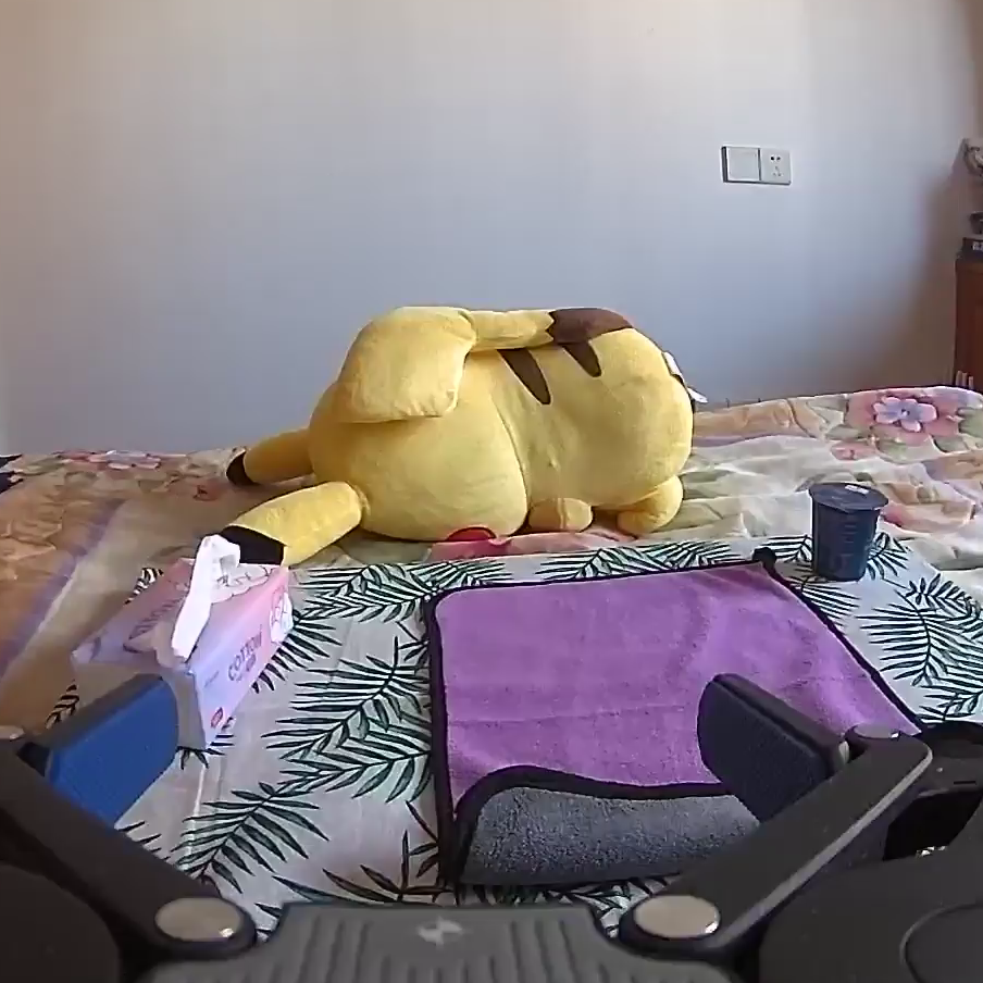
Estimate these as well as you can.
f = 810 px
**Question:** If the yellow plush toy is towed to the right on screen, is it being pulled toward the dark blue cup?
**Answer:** yes

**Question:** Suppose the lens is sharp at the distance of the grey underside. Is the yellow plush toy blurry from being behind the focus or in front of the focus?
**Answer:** behind the focus

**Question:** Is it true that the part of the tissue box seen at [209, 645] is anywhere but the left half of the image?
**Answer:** no

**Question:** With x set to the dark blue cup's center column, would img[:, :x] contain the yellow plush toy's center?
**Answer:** yes

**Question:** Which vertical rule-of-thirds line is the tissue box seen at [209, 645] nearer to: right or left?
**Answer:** left

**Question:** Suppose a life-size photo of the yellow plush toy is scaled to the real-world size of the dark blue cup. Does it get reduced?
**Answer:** yes

